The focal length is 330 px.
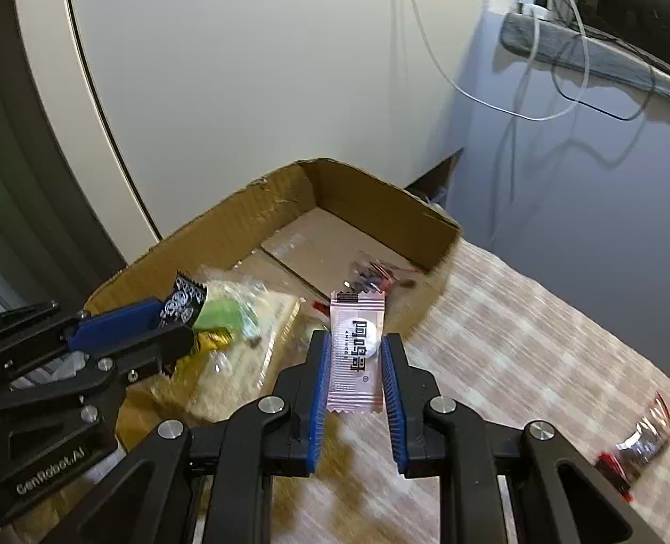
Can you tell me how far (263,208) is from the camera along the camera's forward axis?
29.5 centimetres

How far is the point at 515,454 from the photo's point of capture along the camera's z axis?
2.48 inches

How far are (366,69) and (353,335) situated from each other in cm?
35.1

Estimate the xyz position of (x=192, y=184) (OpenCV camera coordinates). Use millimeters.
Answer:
(-135, -81, 282)

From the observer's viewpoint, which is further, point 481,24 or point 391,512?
point 481,24

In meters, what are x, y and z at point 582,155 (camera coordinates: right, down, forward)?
(0.461, -0.216, 0.457)

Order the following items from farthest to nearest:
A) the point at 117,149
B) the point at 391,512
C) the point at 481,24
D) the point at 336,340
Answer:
the point at 481,24 > the point at 117,149 > the point at 391,512 > the point at 336,340

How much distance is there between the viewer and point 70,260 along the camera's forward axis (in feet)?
1.07

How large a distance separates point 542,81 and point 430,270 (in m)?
0.48

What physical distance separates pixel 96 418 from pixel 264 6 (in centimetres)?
31.7

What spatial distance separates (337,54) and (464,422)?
36.7 cm

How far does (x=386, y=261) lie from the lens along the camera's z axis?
11.19 inches

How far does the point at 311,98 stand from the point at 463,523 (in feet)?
1.21

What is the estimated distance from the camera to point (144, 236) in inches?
10.46

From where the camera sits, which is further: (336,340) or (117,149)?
(117,149)

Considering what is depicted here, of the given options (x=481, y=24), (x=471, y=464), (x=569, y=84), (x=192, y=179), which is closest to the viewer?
(x=471, y=464)

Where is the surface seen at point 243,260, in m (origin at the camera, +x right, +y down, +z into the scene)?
(-0.085, -0.011, 0.299)

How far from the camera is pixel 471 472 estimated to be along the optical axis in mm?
55

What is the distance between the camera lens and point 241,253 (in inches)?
11.63

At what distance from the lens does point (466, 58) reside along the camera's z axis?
47.4cm

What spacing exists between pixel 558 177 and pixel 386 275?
537mm

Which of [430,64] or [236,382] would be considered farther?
[430,64]

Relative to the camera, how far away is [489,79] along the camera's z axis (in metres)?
0.51
